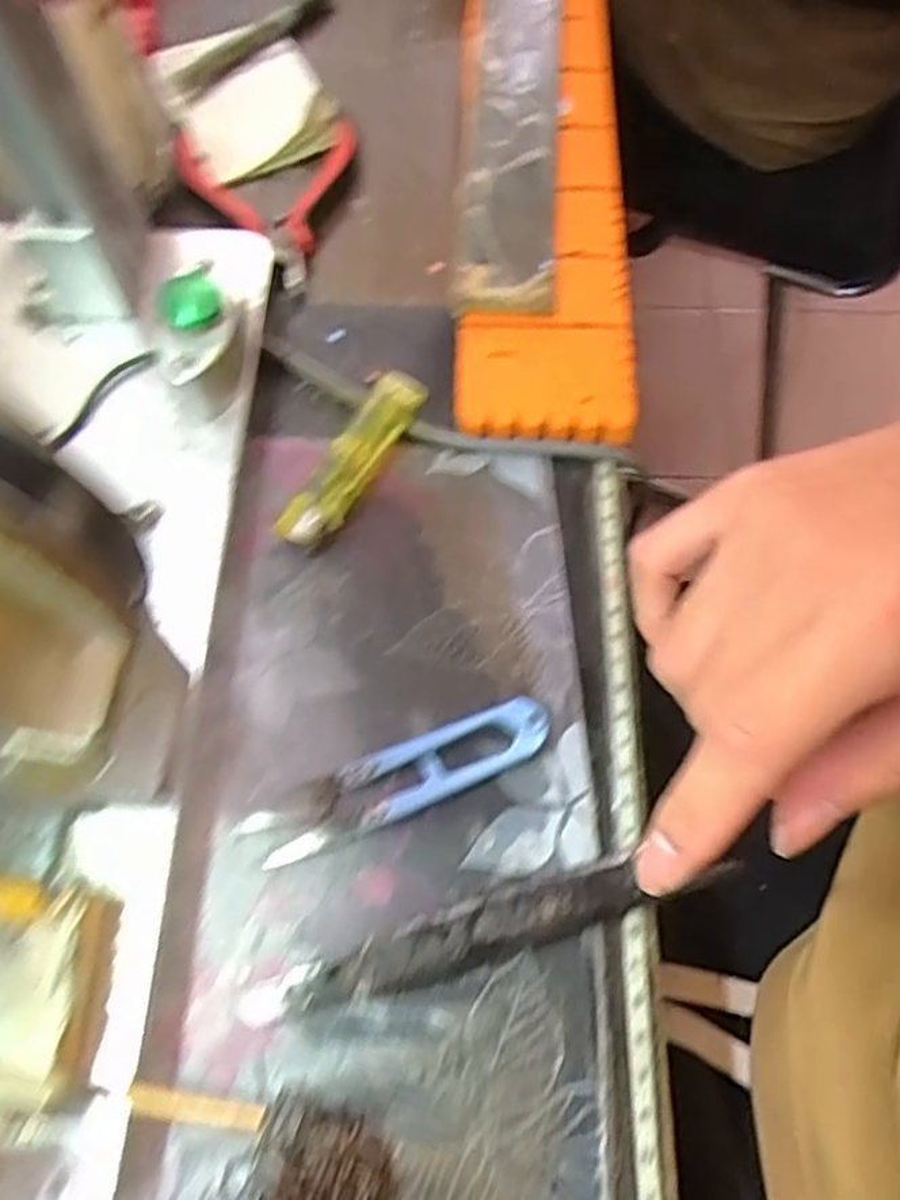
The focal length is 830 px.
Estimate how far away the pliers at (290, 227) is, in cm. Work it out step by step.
Edges: (174, 156), (356, 156)
True size parallel to the image plane ≈ 8.3 cm
Apparent size = 356 − 174 = 182 px
Depth = focal length × true size / apparent size = 830 × 8.3 / 182 = 37.9 cm
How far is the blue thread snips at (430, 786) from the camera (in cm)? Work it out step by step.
Edges: (235, 837), (547, 713)
True size parallel to the image plane ≈ 11.1 cm
Apparent size = √((547 − 235)² + (837 − 713)²) = 336 px
Depth = focal length × true size / apparent size = 830 × 11.1 / 336 = 27.4 cm
